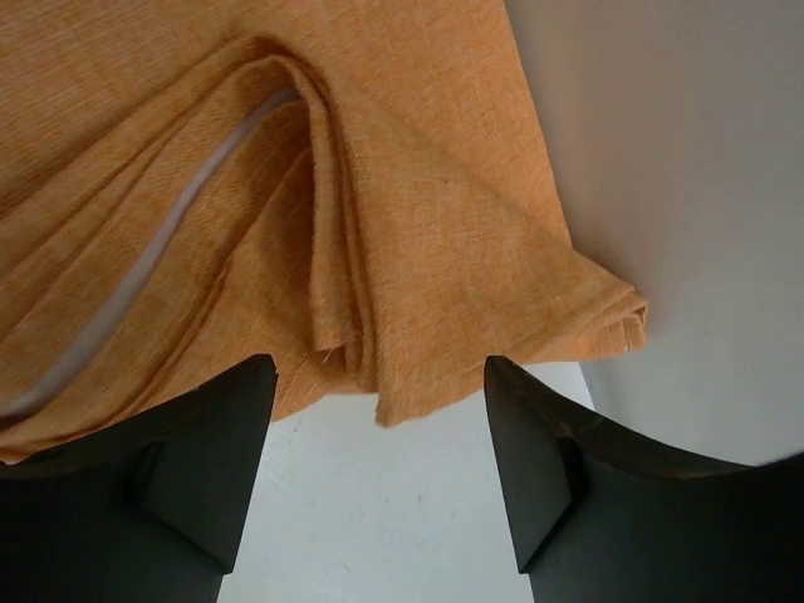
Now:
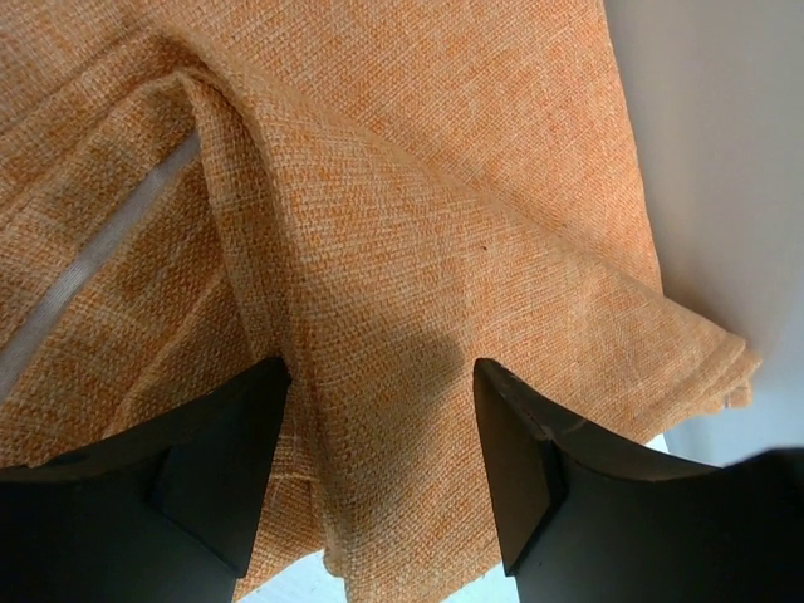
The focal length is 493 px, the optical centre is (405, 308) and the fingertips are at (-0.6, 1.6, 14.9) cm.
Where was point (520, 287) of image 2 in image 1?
[470, 216]
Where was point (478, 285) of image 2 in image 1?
[443, 206]
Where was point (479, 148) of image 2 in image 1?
[436, 132]
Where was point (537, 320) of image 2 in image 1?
[482, 242]
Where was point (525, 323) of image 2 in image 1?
[475, 242]
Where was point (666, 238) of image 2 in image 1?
[572, 212]
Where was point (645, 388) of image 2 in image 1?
[561, 301]
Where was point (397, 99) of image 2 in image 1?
[384, 93]
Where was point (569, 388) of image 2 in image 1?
[509, 295]
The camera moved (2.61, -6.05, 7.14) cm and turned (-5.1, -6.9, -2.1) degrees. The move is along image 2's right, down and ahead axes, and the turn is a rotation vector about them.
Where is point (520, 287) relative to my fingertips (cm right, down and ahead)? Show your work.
In image 1: (470, 216)
Lens distortion: small
Without the rotation = (470, 216) rotated by (5.1, 6.9, 2.1) degrees = (538, 171)
Parallax in y = 171 - 287 = -116 px
Pixels from centre = 171 - 308 = -137 px
Depth = (focal length * move down - pixels from centre * move ahead) / parallax = (493 * (-6.05) - (-137) * 7.14) / (-116) = (-2982.65 - (-978.18)) / (-116) = -2004.47 / (-116) = 17.3 cm
Right of the camera = (x - centre x) * depth / focal length = (520 - 405) * 17.3 / 493 = 4.0 cm
Down from the camera = (y - centre y) * depth / focal length = (287 - 308) * 17.3 / 493 = -0.7 cm
Offset = (right, down, depth) - fingertips = (4.0, -0.7, 17.3) - (-0.6, 1.6, 14.9) = (4.6, -2.3, 2.4) cm
Is that point where the fingertips would close? no
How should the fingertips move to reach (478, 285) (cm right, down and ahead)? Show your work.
In image 1: (443, 206)
Lens distortion: small
Without the rotation = (443, 206) rotated by (5.1, 6.9, 2.1) degrees = (510, 160)
Parallax in y = 160 - 285 = -125 px
Pixels from centre = 160 - 308 = -148 px
Depth = (focal length * move down - pixels from centre * move ahead) / parallax = (493 * (-6.05) - (-148) * 7.14) / (-125) = (-2982.65 - (-1056.72)) / (-125) = -1925.93 / (-125) = 15.4 cm
Right of the camera = (x - centre x) * depth / focal length = (478 - 405) * 15.4 / 493 = 2.3 cm
Down from the camera = (y - centre y) * depth / focal length = (285 - 308) * 15.4 / 493 = -0.7 cm
Offset = (right, down, depth) - fingertips = (2.3, -0.7, 15.4) - (-0.6, 1.6, 14.9) = (2.9, -2.3, 0.5) cm
Is that point where the fingertips would close? no
